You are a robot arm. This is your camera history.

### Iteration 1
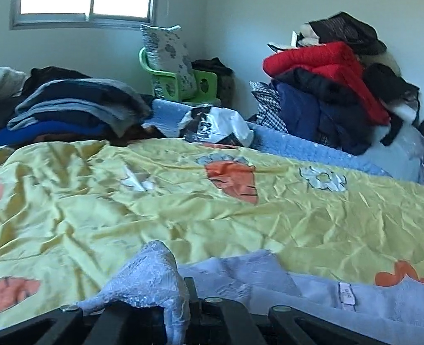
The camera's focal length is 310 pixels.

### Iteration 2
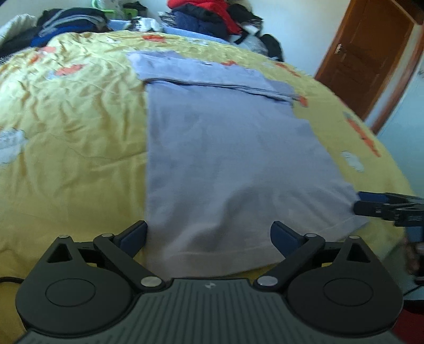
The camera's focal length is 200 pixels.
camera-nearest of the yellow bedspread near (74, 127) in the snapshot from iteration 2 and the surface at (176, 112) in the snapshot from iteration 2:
the yellow bedspread near (74, 127) in the snapshot from iteration 2
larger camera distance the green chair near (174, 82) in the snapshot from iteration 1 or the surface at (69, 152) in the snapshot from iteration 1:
the green chair near (174, 82) in the snapshot from iteration 1

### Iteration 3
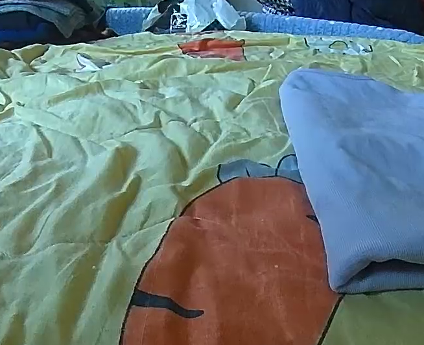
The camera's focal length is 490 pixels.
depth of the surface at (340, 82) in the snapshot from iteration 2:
6 ft
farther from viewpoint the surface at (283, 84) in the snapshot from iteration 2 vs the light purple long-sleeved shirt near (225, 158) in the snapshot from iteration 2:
the surface at (283, 84) in the snapshot from iteration 2
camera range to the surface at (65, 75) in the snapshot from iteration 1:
3 ft
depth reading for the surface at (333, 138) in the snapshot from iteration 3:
1 ft
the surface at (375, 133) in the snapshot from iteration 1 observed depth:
5 ft
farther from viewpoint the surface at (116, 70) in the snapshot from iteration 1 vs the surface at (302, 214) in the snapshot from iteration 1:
the surface at (116, 70) in the snapshot from iteration 1
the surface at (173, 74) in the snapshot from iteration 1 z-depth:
6 ft
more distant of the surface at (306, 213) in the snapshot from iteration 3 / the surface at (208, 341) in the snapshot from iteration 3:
the surface at (306, 213) in the snapshot from iteration 3
